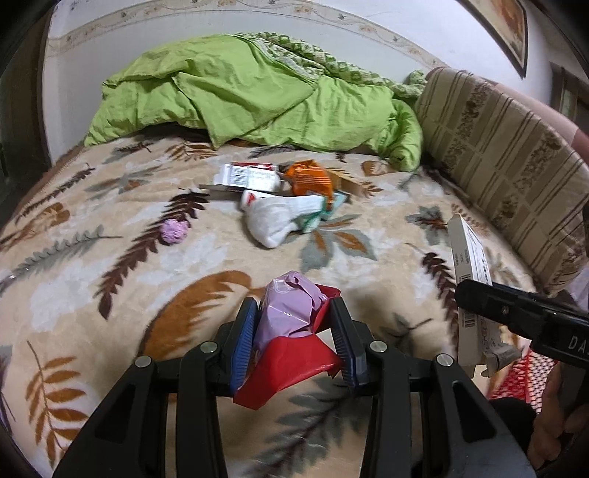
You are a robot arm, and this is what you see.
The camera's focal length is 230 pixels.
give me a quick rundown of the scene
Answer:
A bed with a leaf-print sheet has a bunched-up green quilt at the back and a striped cushion on the right. Crumpled wrappers and small cartons are scattered on the sheet, and black gripper jaws reach in from the bottom around a red and lilac crumpled piece. Another black device with a hand near it is at the right edge.
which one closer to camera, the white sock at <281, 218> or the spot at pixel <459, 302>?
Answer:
The spot at pixel <459, 302>.
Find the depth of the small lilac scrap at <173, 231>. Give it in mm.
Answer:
228 mm.
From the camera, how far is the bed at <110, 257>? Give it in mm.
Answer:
195 mm.
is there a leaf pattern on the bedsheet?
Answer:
Yes, leaves all over it.
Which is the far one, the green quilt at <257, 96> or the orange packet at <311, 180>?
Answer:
The green quilt.
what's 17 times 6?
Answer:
102
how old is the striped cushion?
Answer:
Can't tell from a photo.
